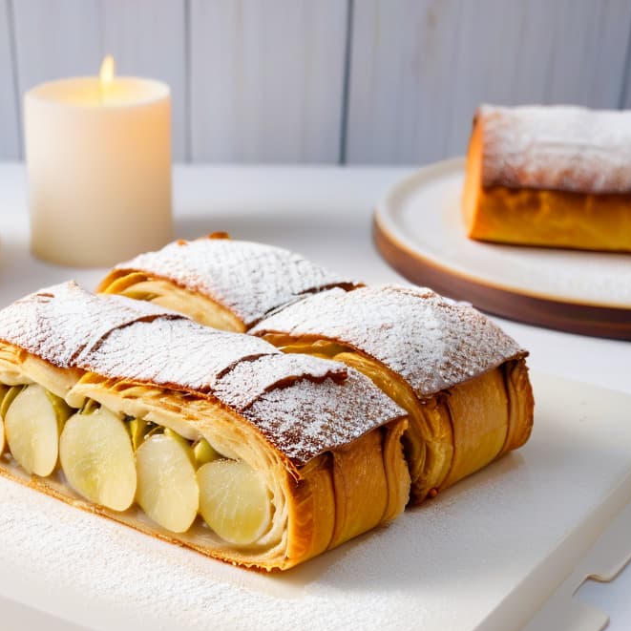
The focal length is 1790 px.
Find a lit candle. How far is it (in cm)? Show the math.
Location: (98, 167)
Edge pixels: (93, 265), (108, 55)
Apparent size = √((108 − 93)² + (265 − 55)²) = 211 px
Actual size ≈ 10.6 cm
Depth = focal length × actual size / apparent size = 1790 × 10.6 / 211 = 89.9 cm
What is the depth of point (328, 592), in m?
0.606
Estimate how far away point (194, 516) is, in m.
0.627
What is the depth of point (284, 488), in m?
0.602
